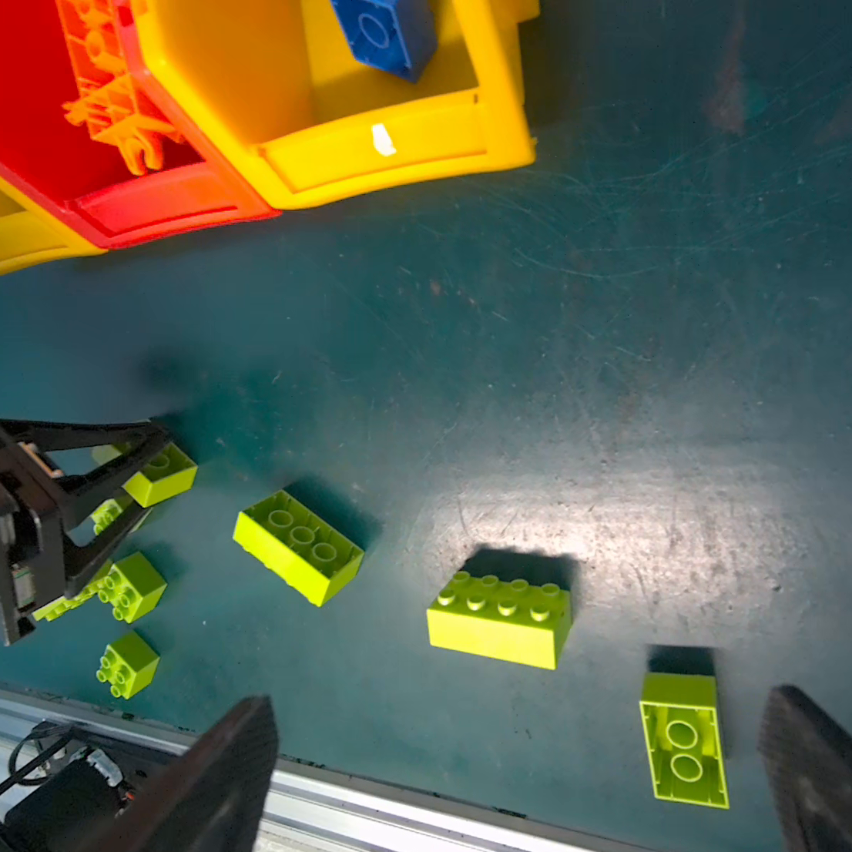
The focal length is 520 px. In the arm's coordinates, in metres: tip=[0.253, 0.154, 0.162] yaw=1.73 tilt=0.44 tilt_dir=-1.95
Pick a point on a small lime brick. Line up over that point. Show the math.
Small lime brick: pixel (169, 472)
Spot straight below the gripper: (621, 465)
Offset right in the image ~ -0.272 m
Offset up in the image ~ -0.031 m
Image right, in the arm's axes = (cos(yaw), sin(yaw)) = (cos(1.73), sin(1.73)) = (-0.159, 0.987)
Image up, in the arm's axes = (-sin(yaw), cos(yaw)) = (-0.987, -0.159)
Move = offset right * image right + offset up * image up = -0.272 * (-0.159, 0.987) + (-0.031) * (-0.987, -0.159) = (0.074, -0.264) m
New position = tip + move = (0.253, 0.154) + (0.074, -0.264) = (0.327, -0.110) m
Length of the move = sqrt(0.074**2 + (-0.264)**2) = 0.274 m
Lined up before moving (within 0.02 m)? 0.274 >= 0.02, so no
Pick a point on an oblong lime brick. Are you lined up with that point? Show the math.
Oblong lime brick: pixel (683, 736)
Spot straight below the gripper: (621, 465)
Offset right in the image ~ 0.035 m
Offset up in the image ~ -0.108 m
Image right, in the arm's axes = (cos(yaw), sin(yaw)) = (cos(1.73), sin(1.73)) = (-0.159, 0.987)
Image up, in the arm's axes = (-sin(yaw), cos(yaw)) = (-0.987, -0.159)
Move = offset right * image right + offset up * image up = 0.035 * (-0.159, 0.987) + (-0.108) * (-0.987, -0.159) = (0.101, 0.052) m
New position = tip + move = (0.253, 0.154) + (0.101, 0.052) = (0.354, 0.206) m
Length of the move = sqrt(0.101**2 + 0.052**2) = 0.114 m
Lined up (within 0.02 m)? 0.114 >= 0.02, so no
